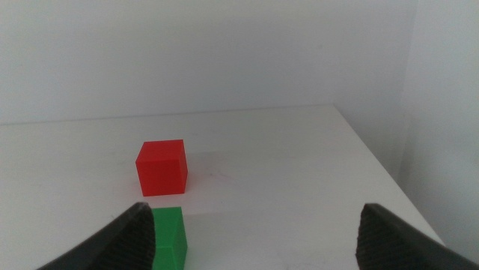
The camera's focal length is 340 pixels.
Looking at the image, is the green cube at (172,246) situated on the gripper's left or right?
I'd say left.
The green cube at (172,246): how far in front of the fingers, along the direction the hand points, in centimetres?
About 13.1 cm along the axis.
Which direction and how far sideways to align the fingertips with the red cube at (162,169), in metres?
0.101 m left, roughly.
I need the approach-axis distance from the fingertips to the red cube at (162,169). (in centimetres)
26.7 cm more.
